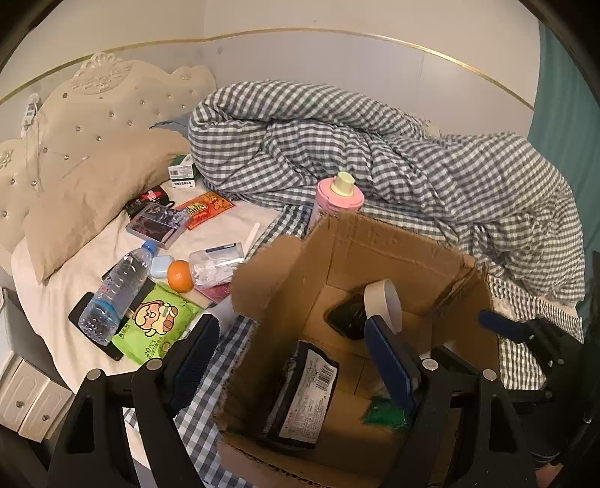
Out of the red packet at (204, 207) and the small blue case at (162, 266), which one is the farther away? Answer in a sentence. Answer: Of the two, the red packet at (204, 207) and the small blue case at (162, 266), the farther is the red packet.
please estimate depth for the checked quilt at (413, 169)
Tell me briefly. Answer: The depth of the checked quilt at (413, 169) is 40.2 centimetres.
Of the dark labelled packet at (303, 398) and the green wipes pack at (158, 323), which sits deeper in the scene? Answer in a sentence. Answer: As for the dark labelled packet at (303, 398) and the green wipes pack at (158, 323), the farther away is the green wipes pack.
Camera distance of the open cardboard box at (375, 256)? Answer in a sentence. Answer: The distance from the camera to the open cardboard box at (375, 256) is 30.6 centimetres.
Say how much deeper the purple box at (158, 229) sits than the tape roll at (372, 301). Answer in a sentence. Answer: The distance from the camera to the purple box at (158, 229) exceeds that to the tape roll at (372, 301) by 16.3 centimetres.
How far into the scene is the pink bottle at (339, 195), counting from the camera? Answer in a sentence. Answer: From where the picture was taken, the pink bottle at (339, 195) is about 36.3 centimetres away.
